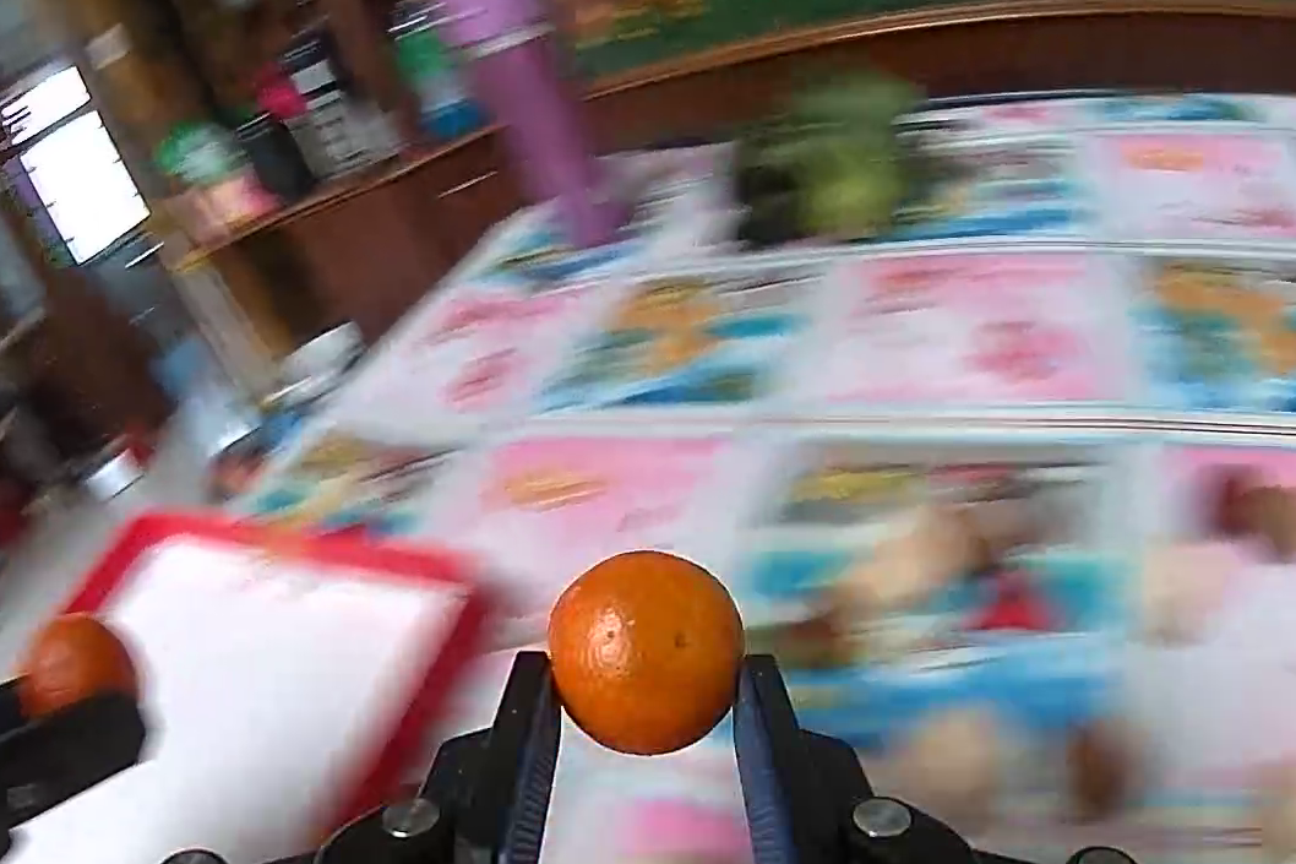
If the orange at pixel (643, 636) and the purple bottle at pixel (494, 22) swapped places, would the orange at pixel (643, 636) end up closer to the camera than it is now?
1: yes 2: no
2
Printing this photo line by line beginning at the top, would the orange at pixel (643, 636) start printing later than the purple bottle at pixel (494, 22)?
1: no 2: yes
2
